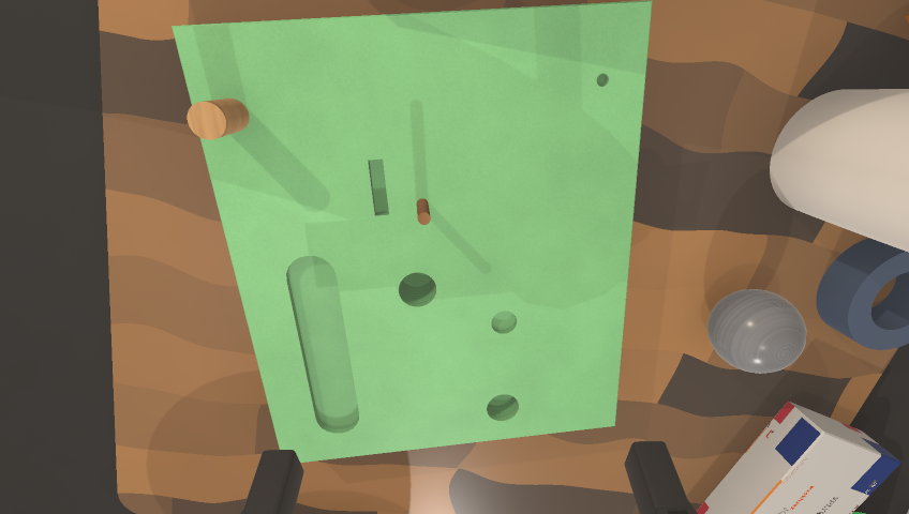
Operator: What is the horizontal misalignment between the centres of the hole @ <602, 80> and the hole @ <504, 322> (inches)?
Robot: 4.1
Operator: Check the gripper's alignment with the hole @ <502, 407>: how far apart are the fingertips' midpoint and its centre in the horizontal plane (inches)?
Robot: 2.5
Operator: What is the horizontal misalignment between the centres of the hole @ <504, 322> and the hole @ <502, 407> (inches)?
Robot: 1.8
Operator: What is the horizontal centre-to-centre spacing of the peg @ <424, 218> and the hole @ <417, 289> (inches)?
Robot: 1.5
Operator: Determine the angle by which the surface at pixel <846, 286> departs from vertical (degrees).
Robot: 0
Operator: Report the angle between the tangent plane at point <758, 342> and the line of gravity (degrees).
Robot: 53
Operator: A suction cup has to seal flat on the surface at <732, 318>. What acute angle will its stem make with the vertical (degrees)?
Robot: 78
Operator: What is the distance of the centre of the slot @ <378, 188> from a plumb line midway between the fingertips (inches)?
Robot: 2.2
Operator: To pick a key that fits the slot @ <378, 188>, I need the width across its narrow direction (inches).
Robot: 0.2
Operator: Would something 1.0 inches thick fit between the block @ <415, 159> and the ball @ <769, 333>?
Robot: yep
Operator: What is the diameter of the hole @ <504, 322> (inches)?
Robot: 0.4
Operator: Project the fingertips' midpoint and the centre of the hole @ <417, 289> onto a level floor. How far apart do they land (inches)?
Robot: 0.5
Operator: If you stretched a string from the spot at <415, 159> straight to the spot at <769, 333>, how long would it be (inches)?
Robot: 6.7
